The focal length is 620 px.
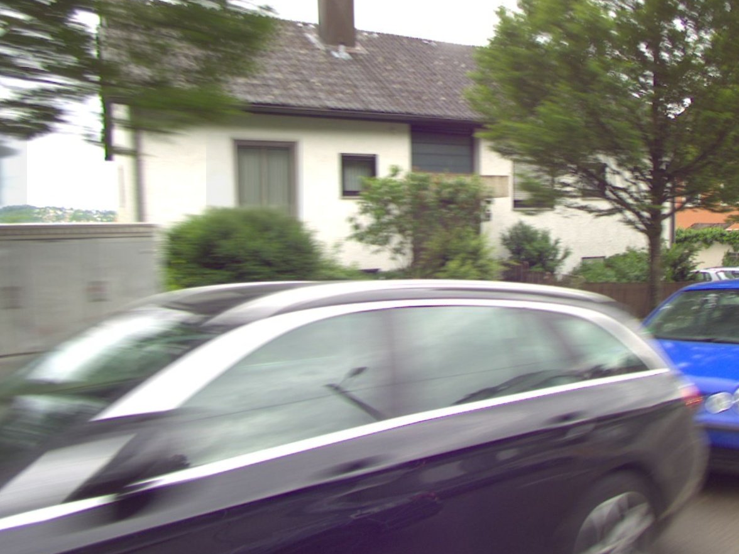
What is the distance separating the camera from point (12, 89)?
13.9ft

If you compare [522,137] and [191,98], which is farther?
[522,137]

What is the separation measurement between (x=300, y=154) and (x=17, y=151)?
32.0ft

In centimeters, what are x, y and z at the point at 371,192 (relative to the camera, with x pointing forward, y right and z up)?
(1073, 5, 139)

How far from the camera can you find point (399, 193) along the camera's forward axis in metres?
11.0

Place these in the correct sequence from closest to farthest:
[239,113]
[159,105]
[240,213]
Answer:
[159,105], [239,113], [240,213]

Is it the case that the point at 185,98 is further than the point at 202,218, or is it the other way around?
the point at 202,218

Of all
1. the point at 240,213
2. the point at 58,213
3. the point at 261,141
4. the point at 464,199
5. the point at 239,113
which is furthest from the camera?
the point at 261,141

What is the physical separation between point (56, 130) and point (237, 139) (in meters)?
9.29

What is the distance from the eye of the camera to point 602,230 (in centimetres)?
1790

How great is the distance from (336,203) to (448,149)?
3492mm

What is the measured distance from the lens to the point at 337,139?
1462 centimetres

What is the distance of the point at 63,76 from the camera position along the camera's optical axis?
3915 millimetres

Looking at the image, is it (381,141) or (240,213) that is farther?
(381,141)

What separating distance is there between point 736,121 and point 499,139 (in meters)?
3.83

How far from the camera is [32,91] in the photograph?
435 centimetres

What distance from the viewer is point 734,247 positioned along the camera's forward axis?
2595 centimetres

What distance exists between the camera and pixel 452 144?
1609 centimetres

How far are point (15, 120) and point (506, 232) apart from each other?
13584mm

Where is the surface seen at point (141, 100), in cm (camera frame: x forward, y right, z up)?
(400, -140, 105)

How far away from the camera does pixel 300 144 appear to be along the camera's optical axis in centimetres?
1429

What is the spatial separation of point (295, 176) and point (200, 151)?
207 centimetres

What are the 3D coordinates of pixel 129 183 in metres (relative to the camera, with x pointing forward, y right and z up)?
(12.99, -4.76, 1.81)
